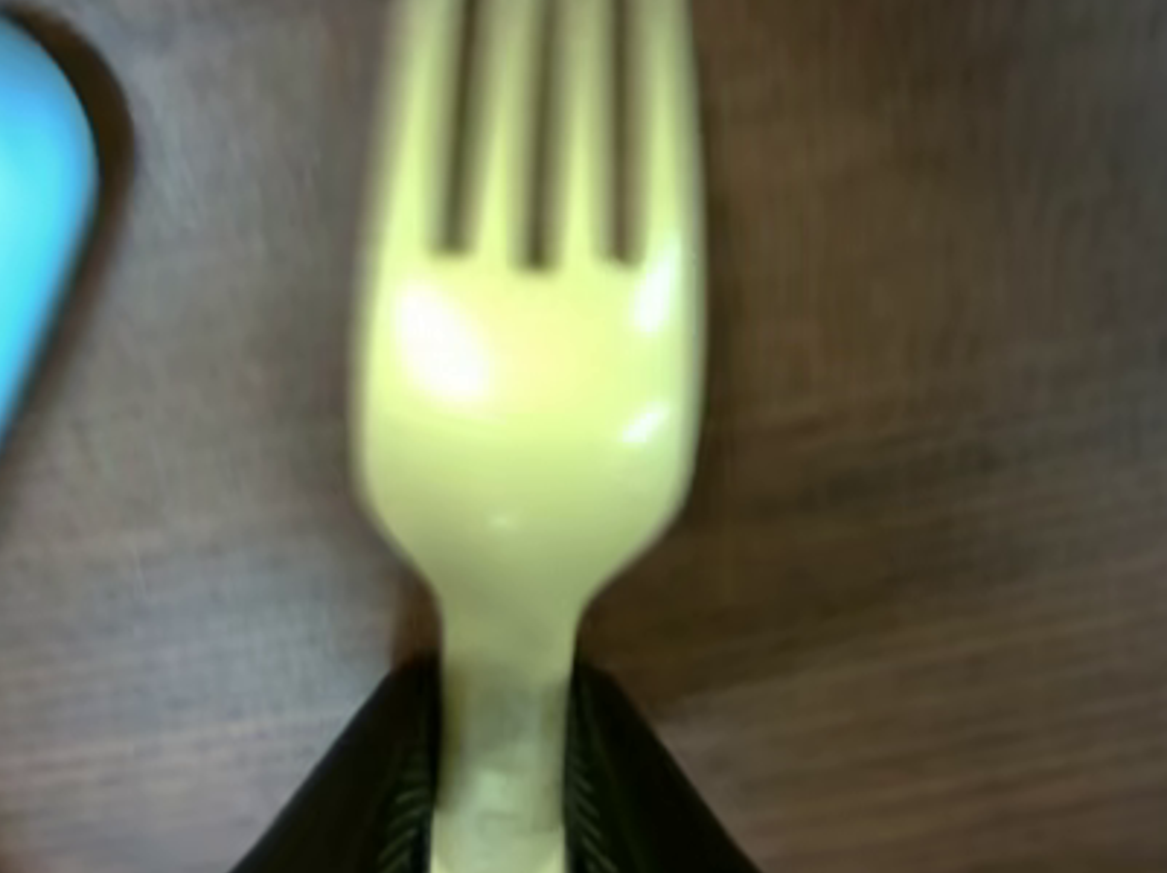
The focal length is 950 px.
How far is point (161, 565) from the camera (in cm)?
9.1
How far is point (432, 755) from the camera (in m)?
0.092
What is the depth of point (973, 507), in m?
0.088
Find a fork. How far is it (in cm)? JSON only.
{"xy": [528, 347], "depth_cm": 7.6}
